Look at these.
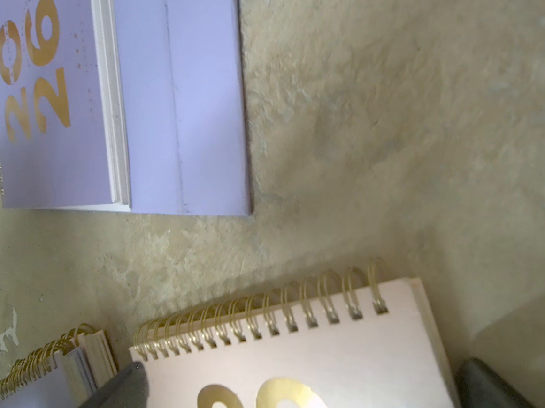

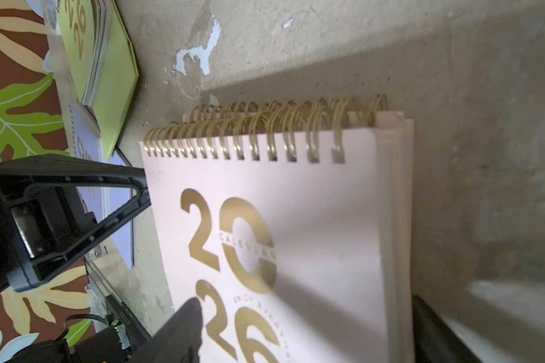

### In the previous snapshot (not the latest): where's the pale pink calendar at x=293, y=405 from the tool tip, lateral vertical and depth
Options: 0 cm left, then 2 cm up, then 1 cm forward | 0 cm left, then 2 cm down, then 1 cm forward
0 cm left, then 2 cm down, then 1 cm forward

